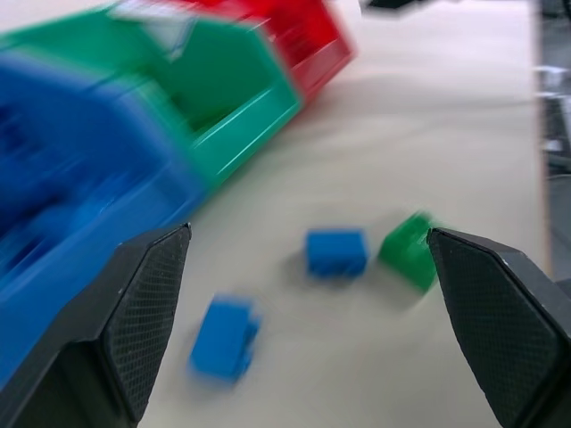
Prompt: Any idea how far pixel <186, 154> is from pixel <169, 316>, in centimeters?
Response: 12.2 cm.

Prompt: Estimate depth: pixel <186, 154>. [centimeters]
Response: 18.7 cm.

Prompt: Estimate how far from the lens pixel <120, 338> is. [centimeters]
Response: 6.1 cm.

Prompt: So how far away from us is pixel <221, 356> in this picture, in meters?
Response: 0.146 m.

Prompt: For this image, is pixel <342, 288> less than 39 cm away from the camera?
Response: Yes.

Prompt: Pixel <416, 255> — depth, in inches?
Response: 7.1 in.

